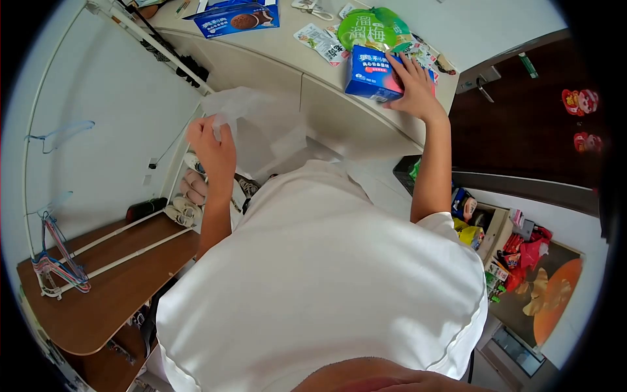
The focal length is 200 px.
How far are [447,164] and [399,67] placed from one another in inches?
8.95

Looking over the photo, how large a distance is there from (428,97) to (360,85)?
15.2 centimetres

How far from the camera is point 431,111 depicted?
1.029 ft

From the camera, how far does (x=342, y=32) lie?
404 millimetres

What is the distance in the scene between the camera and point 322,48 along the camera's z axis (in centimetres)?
42.0

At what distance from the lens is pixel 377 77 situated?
14.33 inches

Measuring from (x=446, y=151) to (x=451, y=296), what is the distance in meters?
0.280

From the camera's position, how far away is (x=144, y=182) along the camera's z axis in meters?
1.103

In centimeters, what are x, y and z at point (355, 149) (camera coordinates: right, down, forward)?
(39.8, -34.4, 155.8)

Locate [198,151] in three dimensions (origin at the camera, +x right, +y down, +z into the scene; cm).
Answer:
(-20.6, -7.7, 34.1)

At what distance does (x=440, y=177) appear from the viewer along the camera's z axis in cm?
33.9

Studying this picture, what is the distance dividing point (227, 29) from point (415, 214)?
26.60 inches

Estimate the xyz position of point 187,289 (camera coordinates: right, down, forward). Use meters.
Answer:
(-0.159, 0.132, 0.214)

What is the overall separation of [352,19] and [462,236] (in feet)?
4.801

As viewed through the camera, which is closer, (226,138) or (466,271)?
(466,271)

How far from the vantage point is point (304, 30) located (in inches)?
16.26

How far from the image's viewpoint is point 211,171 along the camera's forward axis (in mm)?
352

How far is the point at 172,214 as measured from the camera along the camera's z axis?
1306mm

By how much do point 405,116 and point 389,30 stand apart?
0.250 metres
